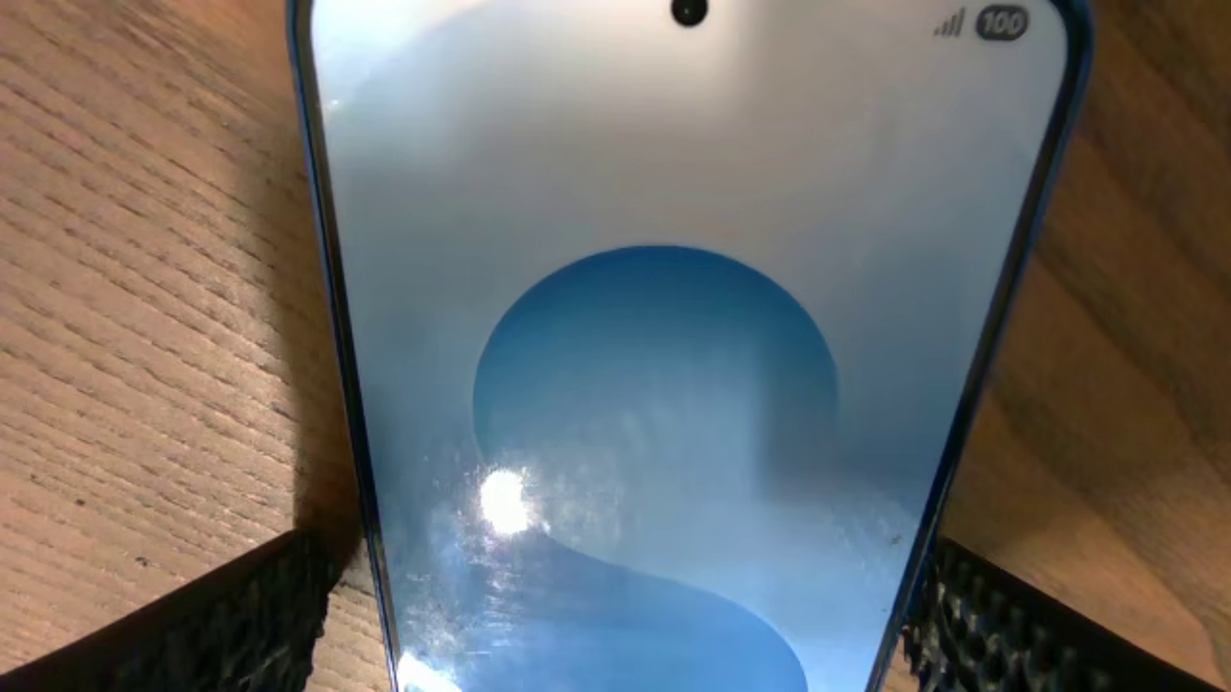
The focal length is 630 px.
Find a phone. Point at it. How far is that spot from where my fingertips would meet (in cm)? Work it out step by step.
Where the fingertips would meet: at (613, 567), depth ≈ 9.5 cm
Phone: at (681, 202), depth ≈ 7.0 cm
Ahead = object depth − fingertip depth = 7.0 − 9.5 = -2.5 cm
Right of the fingertips ≈ 0.8 cm
Down from the fingertips ≈ -5.0 cm
Straight-line distance = √(ahead² + right² + down²) = √((-2.5)² + 0.8² + (-5.0)²) = 5.6 cm
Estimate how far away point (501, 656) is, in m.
0.10
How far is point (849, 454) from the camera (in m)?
0.08
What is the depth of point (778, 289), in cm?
7.4
